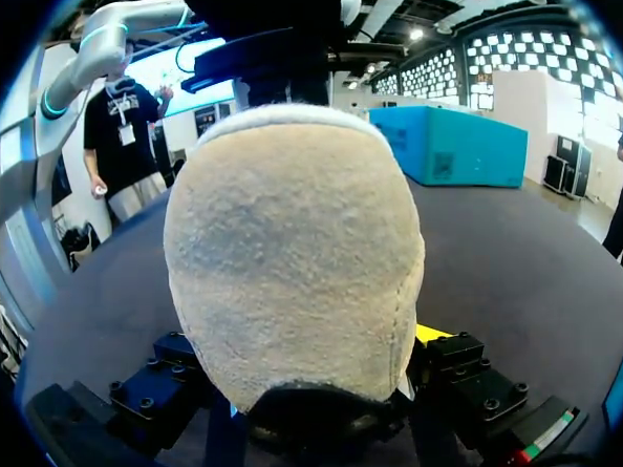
Question: Find the real distance, not the image one, between the spot at pixel 152,248 and the spot at pixel 496,319.
a) 24.4 cm
b) 15.5 cm
c) 38.6 cm
d) 60.9 cm
Answer: c) 38.6 cm

Question: The spot at pixel 144,303 closer than the spot at pixel 496,319?
a) No
b) Yes
Answer: a) No

Question: Is the camera more than 80 cm away from the spot at pixel 145,207?
a) No
b) Yes
Answer: a) No

Question: How far from the camera would you say the spot at pixel 152,248 is?
a) 12.4 cm
b) 25.2 cm
Answer: b) 25.2 cm

Question: What is the distance between the spot at pixel 442,219 and the spot at pixel 144,303, measured point to point?
a) 58.3 cm
b) 19.8 cm
c) 34.0 cm
d) 100.0 cm
Answer: c) 34.0 cm

